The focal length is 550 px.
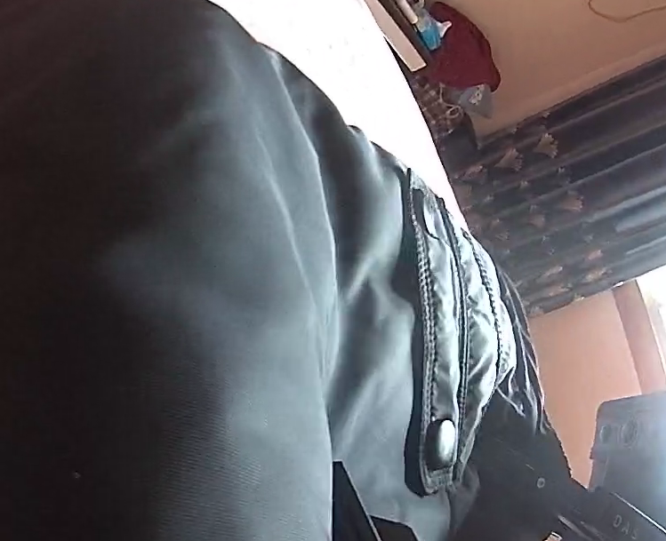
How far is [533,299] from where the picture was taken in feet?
7.870

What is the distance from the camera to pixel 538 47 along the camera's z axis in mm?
2325

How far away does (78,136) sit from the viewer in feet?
0.262

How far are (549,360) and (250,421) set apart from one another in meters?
2.497

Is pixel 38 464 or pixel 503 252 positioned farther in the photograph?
pixel 503 252

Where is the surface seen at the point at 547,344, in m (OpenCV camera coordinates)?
(0.995, 0.305, 2.359)

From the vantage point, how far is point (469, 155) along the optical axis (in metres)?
2.713

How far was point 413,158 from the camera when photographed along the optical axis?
26.00 inches

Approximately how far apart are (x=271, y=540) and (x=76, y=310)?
0.139 feet

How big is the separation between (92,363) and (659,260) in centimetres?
252.4

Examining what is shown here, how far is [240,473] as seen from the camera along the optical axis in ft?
0.229

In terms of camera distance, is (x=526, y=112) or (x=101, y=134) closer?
(x=101, y=134)

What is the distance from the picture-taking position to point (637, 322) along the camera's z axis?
2.185 meters

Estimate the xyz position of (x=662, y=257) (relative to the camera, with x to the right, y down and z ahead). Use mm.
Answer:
(1475, -103, 2100)

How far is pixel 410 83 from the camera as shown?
2.070m

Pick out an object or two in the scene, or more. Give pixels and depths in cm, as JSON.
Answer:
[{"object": "black pants", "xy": [123, 354], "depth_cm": 6.8}]

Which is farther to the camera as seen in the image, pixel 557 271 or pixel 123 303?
pixel 557 271

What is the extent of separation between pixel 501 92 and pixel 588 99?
45.9 centimetres
